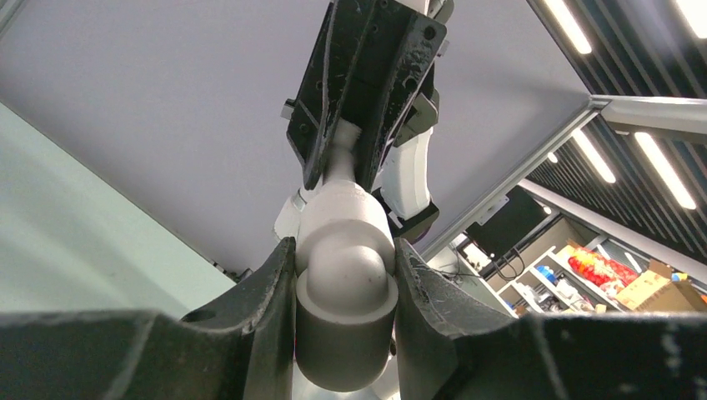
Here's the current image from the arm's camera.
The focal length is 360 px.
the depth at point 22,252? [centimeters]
About 51.9 centimeters.

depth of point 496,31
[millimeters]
About 804 millimeters.

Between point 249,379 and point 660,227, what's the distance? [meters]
About 4.944 meters.

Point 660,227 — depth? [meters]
About 3.772 meters.

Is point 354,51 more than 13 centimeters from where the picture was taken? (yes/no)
Yes.

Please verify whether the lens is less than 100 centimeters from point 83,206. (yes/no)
Yes.

